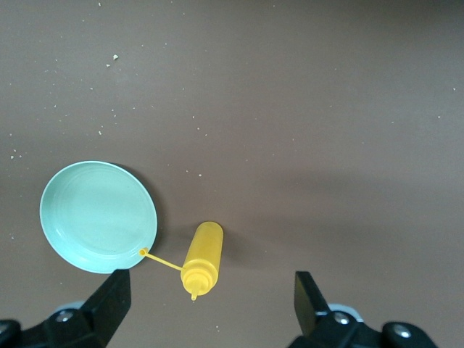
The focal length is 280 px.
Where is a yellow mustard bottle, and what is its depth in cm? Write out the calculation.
Pixel: (200, 268)
Edges: (186, 255), (219, 267)
Span in the image = √((219 - 186)² + (267 - 255)²) = 35 px
Real span ≈ 4.7 cm
Depth = focal length · real span / span in the image = 280 · 4.7 / 35 = 37.6 cm
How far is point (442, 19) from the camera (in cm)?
41.4
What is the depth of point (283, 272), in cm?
50.1
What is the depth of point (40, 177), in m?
0.481
